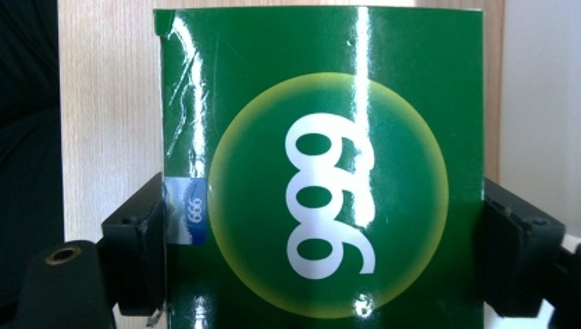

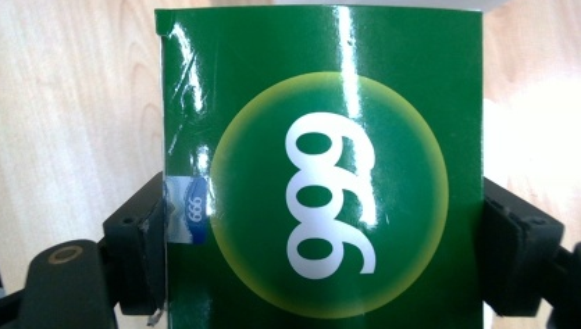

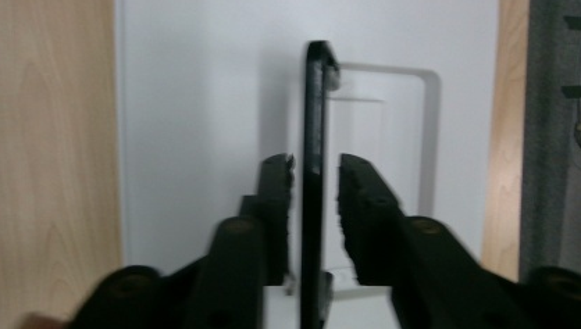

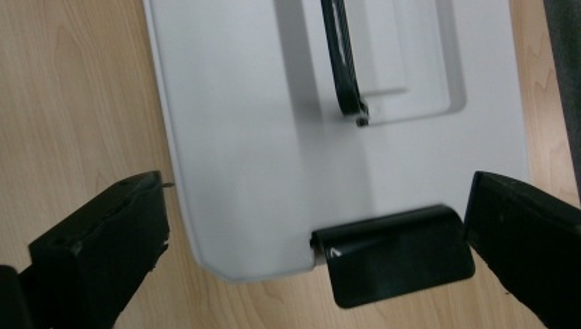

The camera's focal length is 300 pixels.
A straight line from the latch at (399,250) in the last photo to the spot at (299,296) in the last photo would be 0.18 m long.
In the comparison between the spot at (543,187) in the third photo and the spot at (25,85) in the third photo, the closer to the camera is the spot at (25,85) in the third photo.
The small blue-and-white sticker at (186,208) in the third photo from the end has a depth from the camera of 0.07 m.
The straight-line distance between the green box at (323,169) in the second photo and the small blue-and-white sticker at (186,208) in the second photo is 0.03 m.
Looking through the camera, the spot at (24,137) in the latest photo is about 0.25 m away.
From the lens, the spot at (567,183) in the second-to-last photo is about 1.18 m away.
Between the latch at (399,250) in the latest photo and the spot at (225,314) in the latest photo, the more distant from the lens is the spot at (225,314) in the latest photo.
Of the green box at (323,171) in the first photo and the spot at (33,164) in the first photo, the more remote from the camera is the spot at (33,164) in the first photo.
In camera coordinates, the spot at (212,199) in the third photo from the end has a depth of 0.07 m.
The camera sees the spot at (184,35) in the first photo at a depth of 0.07 m.
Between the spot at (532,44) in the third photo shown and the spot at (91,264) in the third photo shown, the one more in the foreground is the spot at (91,264) in the third photo shown.
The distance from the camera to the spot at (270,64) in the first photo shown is 0.07 m.
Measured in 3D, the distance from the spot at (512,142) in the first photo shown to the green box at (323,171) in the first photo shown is 0.14 m.
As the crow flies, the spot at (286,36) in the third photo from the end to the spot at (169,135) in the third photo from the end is 0.03 m.
